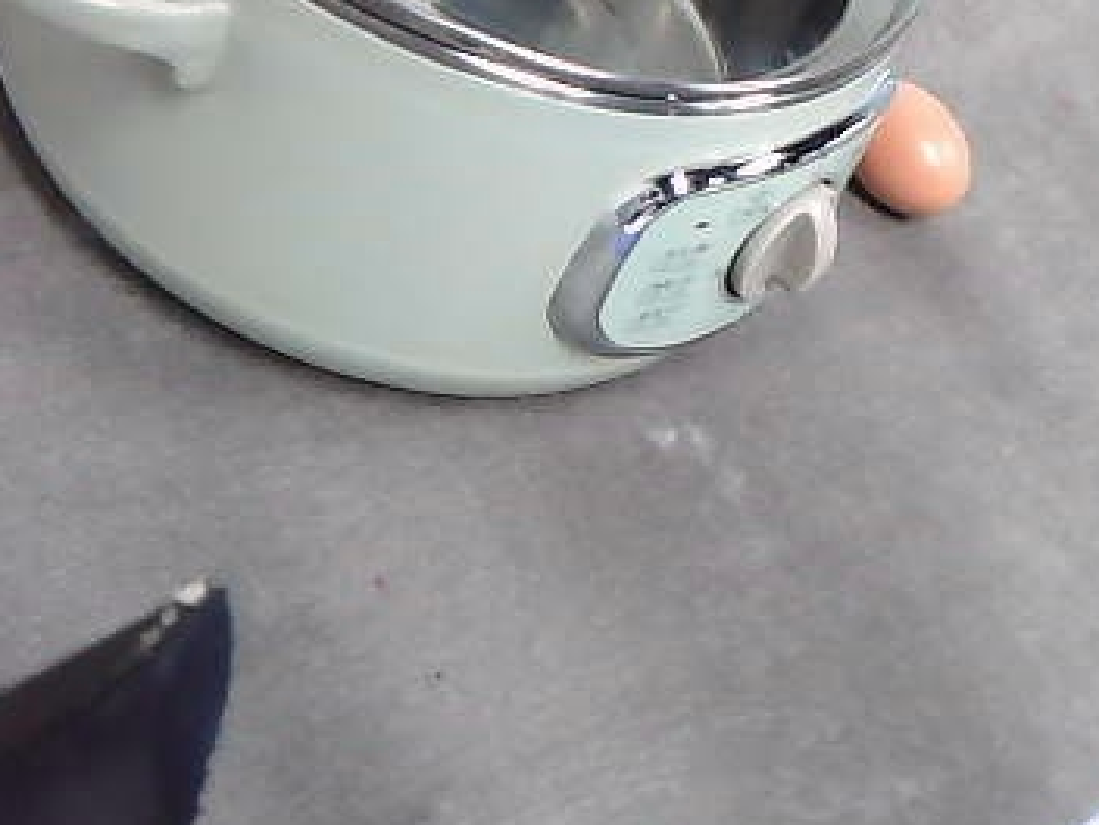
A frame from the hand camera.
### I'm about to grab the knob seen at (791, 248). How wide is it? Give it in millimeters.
36 millimeters

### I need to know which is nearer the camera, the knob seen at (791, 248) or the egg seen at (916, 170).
The closer one is the knob.

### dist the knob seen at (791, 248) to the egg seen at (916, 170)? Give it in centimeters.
Estimated: 16.8 centimeters.

